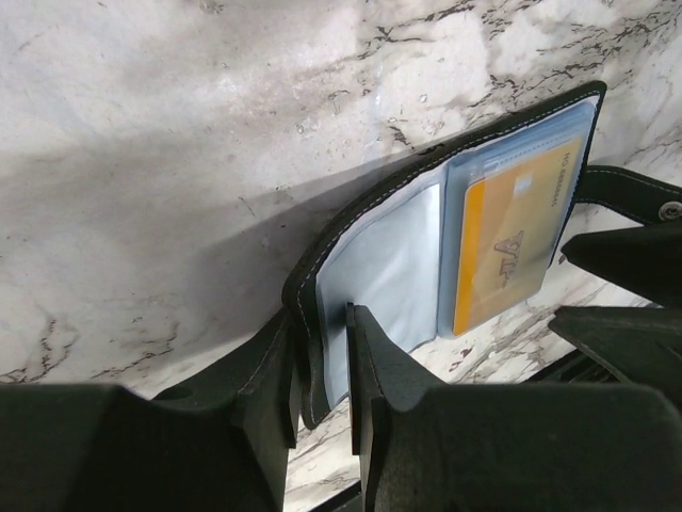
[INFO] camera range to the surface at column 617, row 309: 16 cm
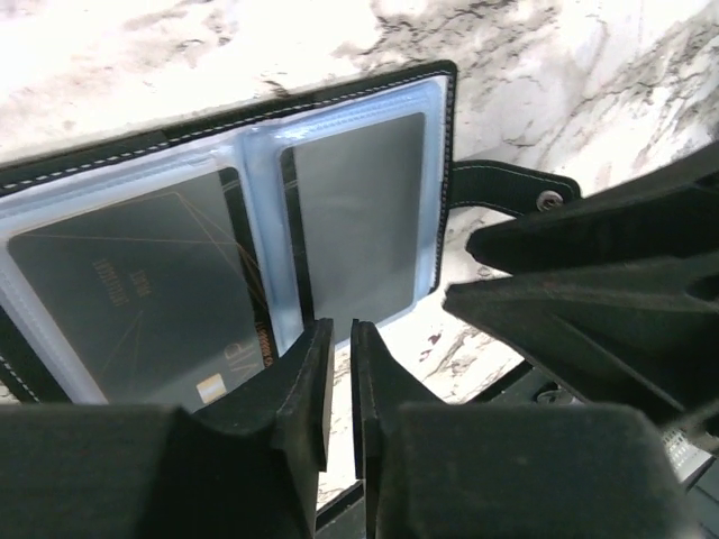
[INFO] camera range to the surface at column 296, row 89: 13 cm
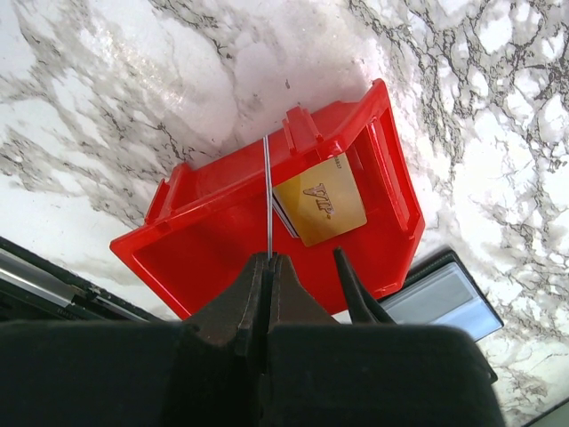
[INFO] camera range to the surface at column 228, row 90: 23 cm
